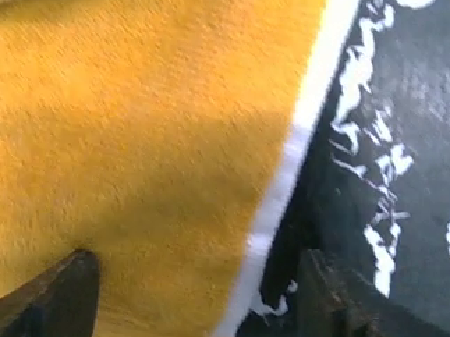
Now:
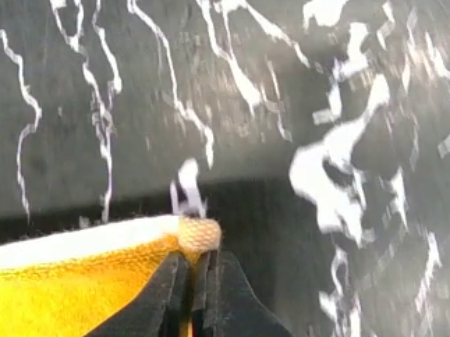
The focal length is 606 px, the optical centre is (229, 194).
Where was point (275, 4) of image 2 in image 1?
out of view
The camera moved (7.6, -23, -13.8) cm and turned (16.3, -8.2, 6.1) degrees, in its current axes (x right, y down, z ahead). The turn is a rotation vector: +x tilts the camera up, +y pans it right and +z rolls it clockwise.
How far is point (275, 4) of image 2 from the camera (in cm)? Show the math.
In image 1: out of view, so can't triangulate
Estimated depth ≈ 21.2 cm
